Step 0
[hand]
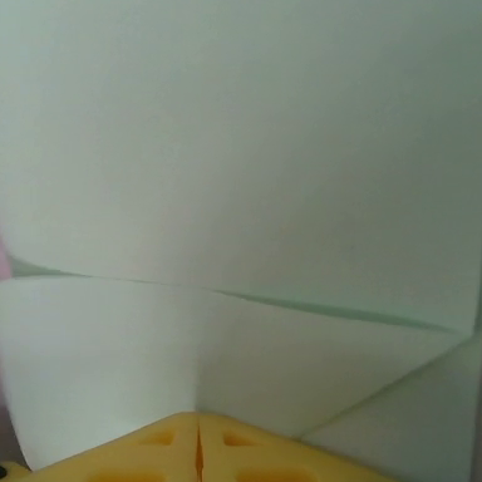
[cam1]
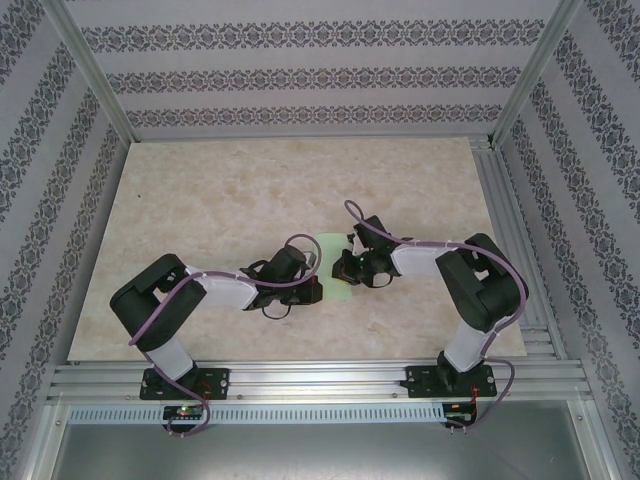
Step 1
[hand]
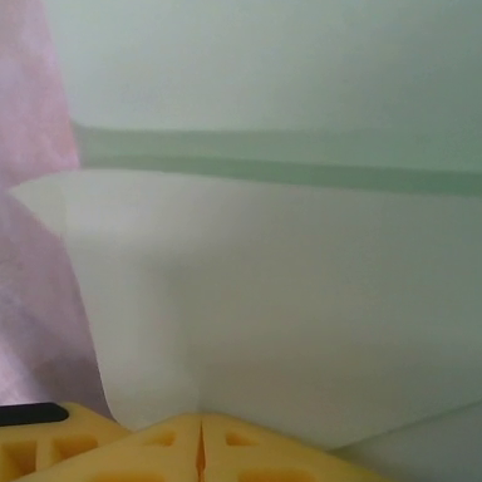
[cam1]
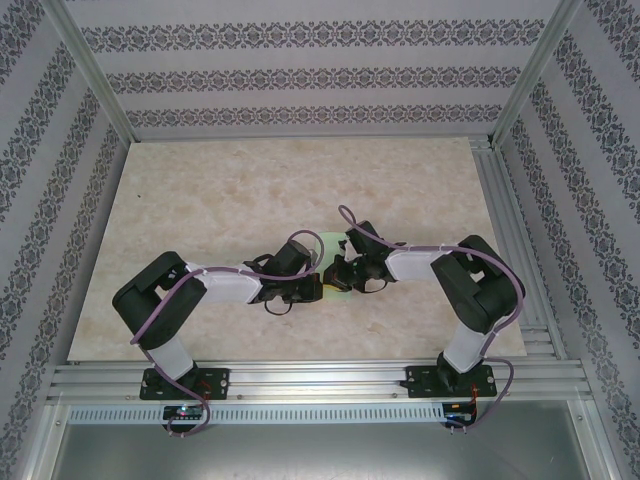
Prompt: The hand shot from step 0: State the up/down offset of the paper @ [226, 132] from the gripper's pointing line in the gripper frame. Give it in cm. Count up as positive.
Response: 5.8

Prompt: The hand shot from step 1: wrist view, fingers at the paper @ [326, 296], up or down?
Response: up

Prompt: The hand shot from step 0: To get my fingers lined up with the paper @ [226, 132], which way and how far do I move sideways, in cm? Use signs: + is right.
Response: 0.3

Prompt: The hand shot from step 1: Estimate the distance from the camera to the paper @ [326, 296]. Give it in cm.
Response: 6.4

